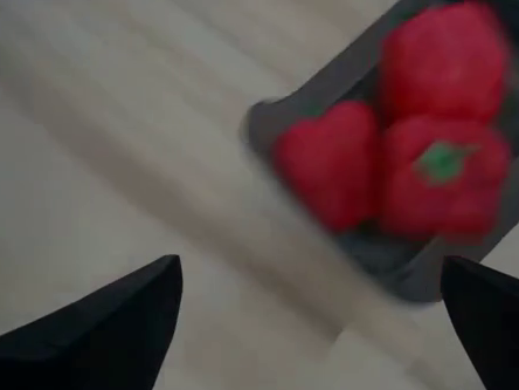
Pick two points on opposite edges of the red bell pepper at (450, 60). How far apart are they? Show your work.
Physical span ≈ 6.8 cm
Endpoints: (381, 60), (506, 61)
Apparent span = √((506 - 381)² + (61 - 60)²) = 125 px
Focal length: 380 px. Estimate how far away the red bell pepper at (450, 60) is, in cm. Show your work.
Distance = focal length · physical span / apparent span = 380 · 6.8 / 125 = 20.7 cm
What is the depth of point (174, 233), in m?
0.274
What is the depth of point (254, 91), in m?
0.288
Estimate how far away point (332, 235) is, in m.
0.267
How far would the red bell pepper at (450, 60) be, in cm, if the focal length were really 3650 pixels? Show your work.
Distance = focal length · physical span / apparent span = 3650 · 6.8 / 125 = 198.6 cm
